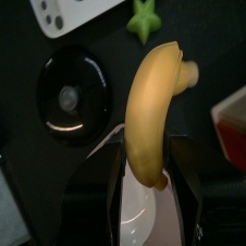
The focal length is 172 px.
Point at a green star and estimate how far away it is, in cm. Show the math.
Pixel: (143, 19)
Endpoints: (132, 16), (160, 24)
Size in pixels = sqrt((160 - 132)^2 + (24 - 16)^2) = 29 px
True size: about 4.0 cm
Depth = focal length * true size / size in pixels = 172 * 4.0 / 29 = 23.7 cm
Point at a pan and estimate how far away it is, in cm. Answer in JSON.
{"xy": [128, 217], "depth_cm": 25.1}
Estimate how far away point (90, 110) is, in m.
0.226
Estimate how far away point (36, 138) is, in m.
0.254
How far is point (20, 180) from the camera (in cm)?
25.7
